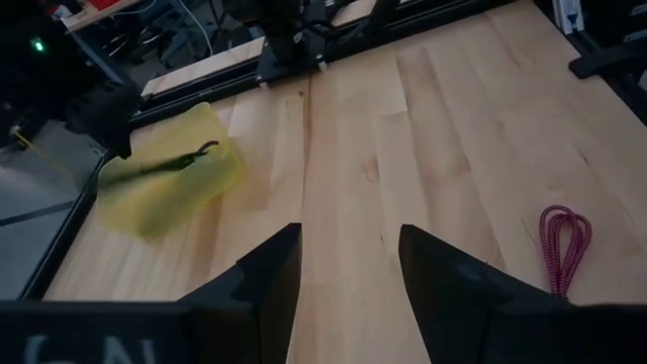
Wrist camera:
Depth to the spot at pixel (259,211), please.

39.6cm

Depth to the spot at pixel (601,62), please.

33.9cm

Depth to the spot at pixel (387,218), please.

32.9cm

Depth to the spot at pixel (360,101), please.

45.2cm

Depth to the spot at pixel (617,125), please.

30.2cm

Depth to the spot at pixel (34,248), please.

206.6cm

